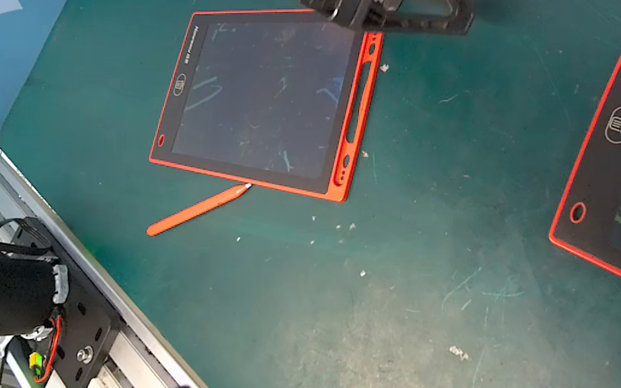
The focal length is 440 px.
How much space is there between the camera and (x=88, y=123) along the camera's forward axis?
54.0 centimetres

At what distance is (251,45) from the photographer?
416 mm

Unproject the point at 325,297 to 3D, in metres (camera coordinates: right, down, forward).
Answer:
(0.013, 0.067, 0.319)

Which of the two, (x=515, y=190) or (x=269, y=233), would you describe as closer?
(x=515, y=190)

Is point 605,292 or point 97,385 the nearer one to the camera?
point 605,292

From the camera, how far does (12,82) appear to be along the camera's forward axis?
67.6cm

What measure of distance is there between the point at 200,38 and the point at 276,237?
0.217m

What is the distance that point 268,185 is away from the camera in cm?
36.9

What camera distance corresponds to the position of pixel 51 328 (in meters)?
0.473

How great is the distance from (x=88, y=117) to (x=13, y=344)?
222 millimetres

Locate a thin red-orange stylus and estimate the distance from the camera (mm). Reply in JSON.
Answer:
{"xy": [198, 208], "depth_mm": 410}

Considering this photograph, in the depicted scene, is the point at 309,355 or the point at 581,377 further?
the point at 309,355

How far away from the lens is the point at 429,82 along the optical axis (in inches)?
11.89

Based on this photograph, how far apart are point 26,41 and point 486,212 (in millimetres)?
651

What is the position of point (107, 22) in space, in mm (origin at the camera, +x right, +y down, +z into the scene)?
(-227, -188, 564)

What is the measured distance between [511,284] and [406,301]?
0.221ft

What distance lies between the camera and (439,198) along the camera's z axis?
28.2 cm

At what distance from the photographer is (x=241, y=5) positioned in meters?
0.435
